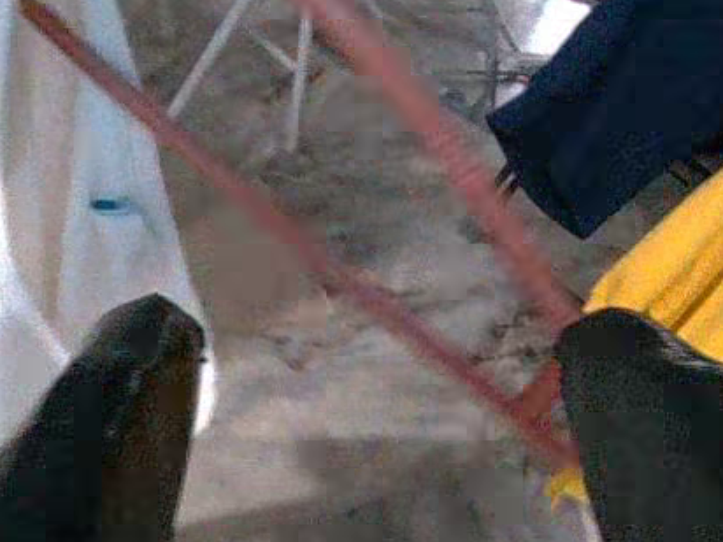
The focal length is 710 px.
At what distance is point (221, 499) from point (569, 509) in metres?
0.490

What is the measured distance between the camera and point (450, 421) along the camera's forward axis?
3.390 ft

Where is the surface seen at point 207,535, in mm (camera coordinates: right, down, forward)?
(-180, 312, 812)

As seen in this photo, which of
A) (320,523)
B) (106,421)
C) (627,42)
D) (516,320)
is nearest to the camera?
(106,421)

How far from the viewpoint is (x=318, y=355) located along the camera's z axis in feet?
3.404

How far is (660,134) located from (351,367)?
54.3 centimetres

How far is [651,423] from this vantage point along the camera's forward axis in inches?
3.00

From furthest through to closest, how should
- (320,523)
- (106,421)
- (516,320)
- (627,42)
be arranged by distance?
(516,320), (320,523), (627,42), (106,421)

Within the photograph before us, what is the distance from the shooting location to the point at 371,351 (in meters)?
1.077

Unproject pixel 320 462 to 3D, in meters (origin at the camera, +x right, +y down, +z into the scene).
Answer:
(-0.053, 0.251, 0.917)

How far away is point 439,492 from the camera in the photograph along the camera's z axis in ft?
3.107

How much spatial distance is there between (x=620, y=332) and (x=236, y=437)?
85.7 centimetres

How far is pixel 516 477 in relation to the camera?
1005 mm

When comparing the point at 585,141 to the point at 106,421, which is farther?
the point at 585,141

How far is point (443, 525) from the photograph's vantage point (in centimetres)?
91.4

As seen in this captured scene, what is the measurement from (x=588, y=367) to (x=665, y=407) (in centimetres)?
1.9

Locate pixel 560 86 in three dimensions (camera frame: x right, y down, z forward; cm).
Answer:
(17.0, -15.7, 63.2)

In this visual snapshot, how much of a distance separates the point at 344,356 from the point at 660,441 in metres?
0.988

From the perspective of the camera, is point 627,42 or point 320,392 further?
point 320,392

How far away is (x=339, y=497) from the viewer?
89.3 cm

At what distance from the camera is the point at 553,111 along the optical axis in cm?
64.8

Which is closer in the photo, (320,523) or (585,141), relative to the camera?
(585,141)

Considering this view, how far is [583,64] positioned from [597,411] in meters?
0.585
